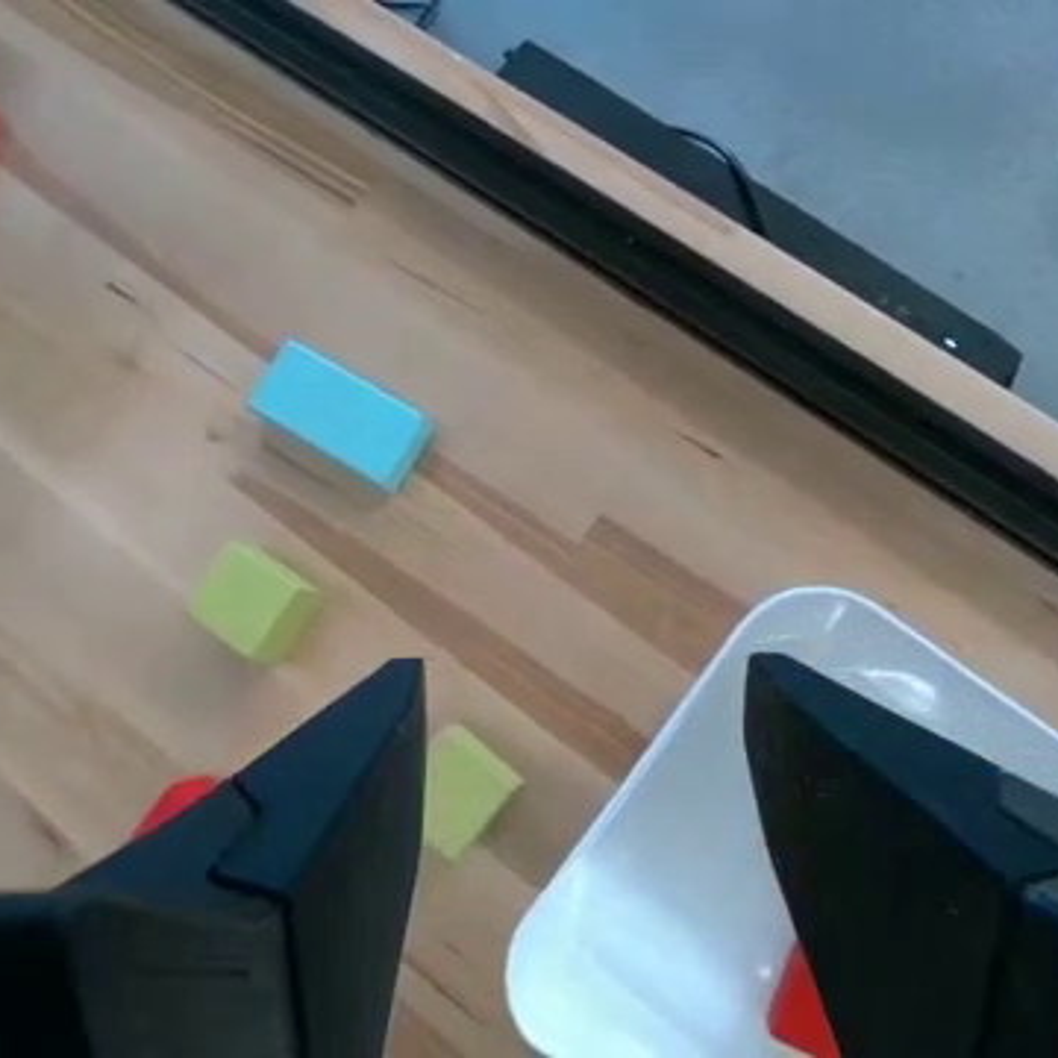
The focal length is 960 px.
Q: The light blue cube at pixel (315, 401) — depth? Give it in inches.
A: It's 13.6 inches away.
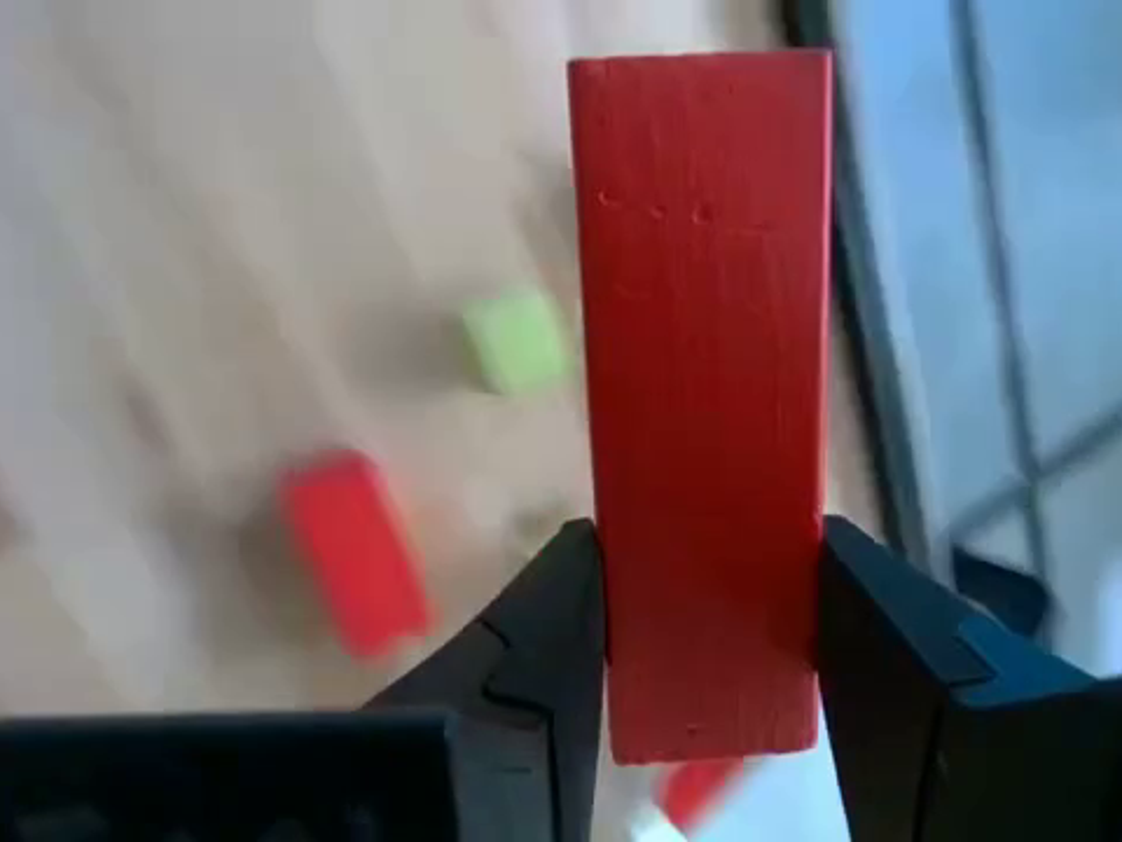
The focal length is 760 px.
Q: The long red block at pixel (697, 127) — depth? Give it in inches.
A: It's 3.2 inches away.
